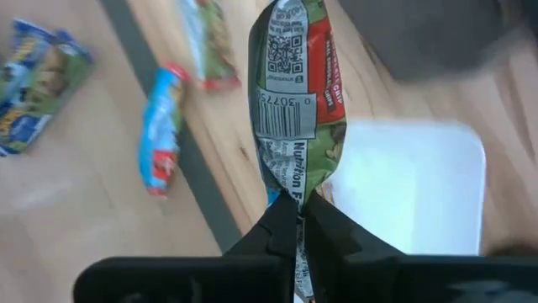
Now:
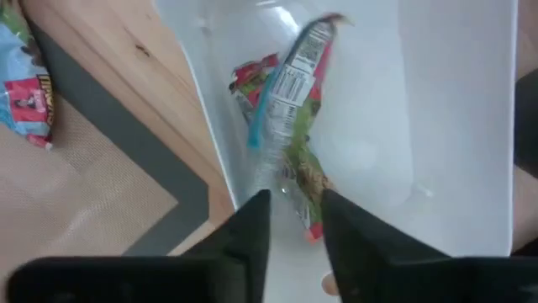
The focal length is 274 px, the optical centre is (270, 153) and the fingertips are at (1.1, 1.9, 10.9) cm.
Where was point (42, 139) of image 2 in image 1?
[161, 192]
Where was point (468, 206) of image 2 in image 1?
out of view
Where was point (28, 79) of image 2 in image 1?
[169, 151]
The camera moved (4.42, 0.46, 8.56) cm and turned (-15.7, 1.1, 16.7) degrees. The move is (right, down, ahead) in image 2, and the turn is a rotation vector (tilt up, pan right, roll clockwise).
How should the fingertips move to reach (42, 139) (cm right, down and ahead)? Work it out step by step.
In image 1: (161, 192)
Lens distortion: small
Without the rotation = (161, 192) rotated by (15.7, -1.1, -16.7) degrees = (162, 148)
Parallax in x = 162 - 42 = 120 px
Pixels from centre = 162 - 270 = -108 px
Depth = (focal length · move right - pixels from centre · move ahead) / parallax = (274 · 4.42 - (-108) · 8.56) / 120 = (1211.08 - (-924.48)) / 120 = 2135.56 / 120 = 17.8 cm
Right of the camera ≈ -15.0 cm
Down from the camera ≈ -0.9 cm
Offset = (right, down, depth) - fingertips = (-15.0, -0.9, 17.8) - (1.1, 1.9, 10.9) = (-16.1, -2.8, 6.9) cm
Would closing now pinch that exact spot? no
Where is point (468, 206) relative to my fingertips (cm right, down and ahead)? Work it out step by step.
In image 1: out of view, so can't triangulate
Estimated depth ≈ 15.7 cm
Right of the camera ≈ 11.5 cm
Down from the camera ≈ 3.1 cm
Offset = (right, down, depth) - fingertips = (11.5, 3.1, 15.7) - (1.1, 1.9, 10.9) = (10.4, 1.2, 4.8) cm
Would closing now pinch that exact spot? no
